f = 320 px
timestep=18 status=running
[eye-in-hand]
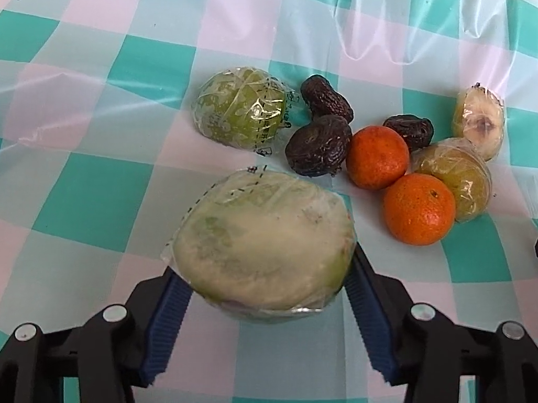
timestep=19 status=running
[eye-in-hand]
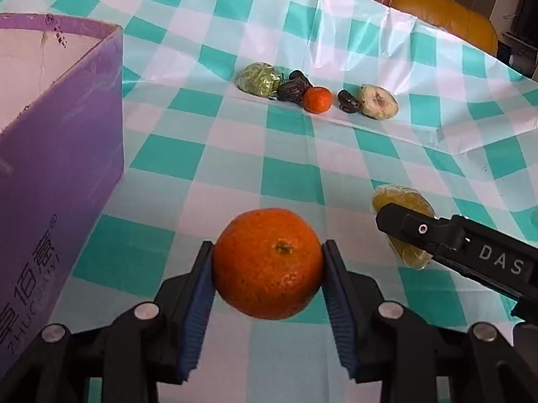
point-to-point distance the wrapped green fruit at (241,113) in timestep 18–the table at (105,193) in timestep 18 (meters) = 0.090
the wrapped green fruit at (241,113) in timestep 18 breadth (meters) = 0.059
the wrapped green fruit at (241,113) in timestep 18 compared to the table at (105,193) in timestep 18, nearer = table
